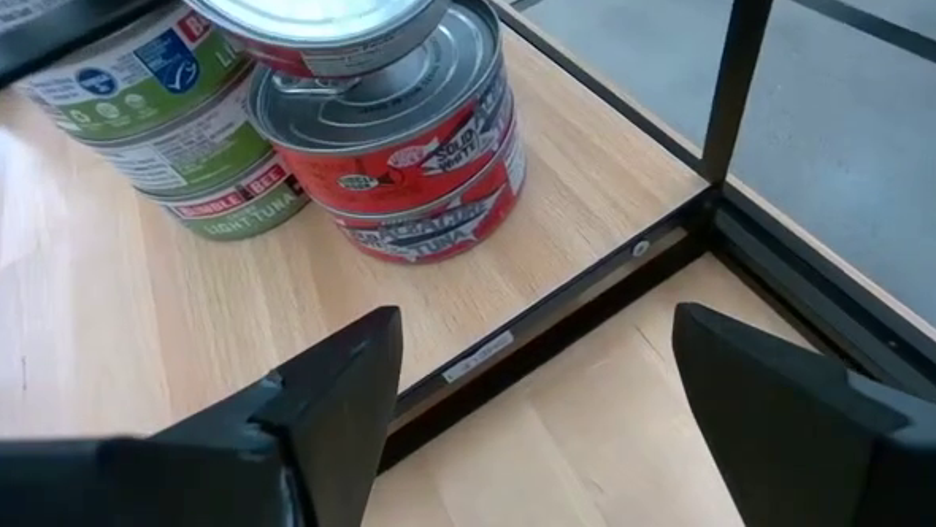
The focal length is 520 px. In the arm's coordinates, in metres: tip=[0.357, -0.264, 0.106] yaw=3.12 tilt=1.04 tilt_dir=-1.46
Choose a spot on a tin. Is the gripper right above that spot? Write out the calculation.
Tin: at (384, 145)
Going straight down, the gripper lands at: (574, 462)
Offset right in the picture ≈ -0.040 m
Offset up in the picture ≈ 0.065 m
Picture right, in the arm's axes = (cos(yaw), sin(yaw)) = (cos(3.12), sin(3.12)) = (-1.000, 0.022)
Picture up, in the arm's axes = (-sin(yaw), cos(yaw)) = (-0.022, -1.000)
Move = offset right × picture right + offset up × picture up = -0.040 × (-1.000, 0.022) + 0.065 × (-0.022, -1.000) = (0.039, -0.066) m
New position = tip + move = (0.357, -0.264) + (0.039, -0.066) = (0.396, -0.330) m
Distance to move = √(0.039² + (-0.066)²) = 0.077 m
Lined up (within 0.02 m)? 0.077 ≥ 0.02, so no
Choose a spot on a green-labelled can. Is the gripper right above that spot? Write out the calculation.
Green-labelled can: at (124, 84)
Going straight down, the gripper lands at: (574, 462)
Offset right in the picture ≈ -0.123 m
Offset up in the picture ≈ 0.088 m
Picture right, in the arm's axes = (cos(yaw), sin(yaw)) = (cos(3.12), sin(3.12)) = (-1.000, 0.022)
Picture up, in the arm's axes = (-sin(yaw), cos(yaw)) = (-0.022, -1.000)
Move = offset right × picture right + offset up × picture up = -0.123 × (-1.000, 0.022) + 0.088 × (-0.022, -1.000) = (0.121, -0.091) m
New position = tip + move = (0.357, -0.264) + (0.121, -0.091) = (0.478, -0.355) m
Distance to move = √(0.121² + (-0.091)²) = 0.151 m
Lined up (within 0.02 m)? 0.151 ≥ 0.02, so no
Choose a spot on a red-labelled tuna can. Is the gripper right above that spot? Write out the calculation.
Red-labelled tuna can: at (419, 235)
Going straight down, the gripper lands at: (574, 462)
Offset right in the picture ≈ -0.043 m
Offset up in the picture ≈ 0.065 m
Picture right, in the arm's axes = (cos(yaw), sin(yaw)) = (cos(3.12), sin(3.12)) = (-1.000, 0.022)
Picture up, in the arm's axes = (-sin(yaw), cos(yaw)) = (-0.022, -1.000)
Move = offset right × picture right + offset up × picture up = -0.043 × (-1.000, 0.022) + 0.065 × (-0.022, -1.000) = (0.042, -0.066) m
New position = tip + move = (0.357, -0.264) + (0.042, -0.066) = (0.399, -0.330) m
Distance to move = √(0.042² + (-0.066)²) = 0.078 m
Lined up (within 0.02 m)? 0.078 ≥ 0.02, so no
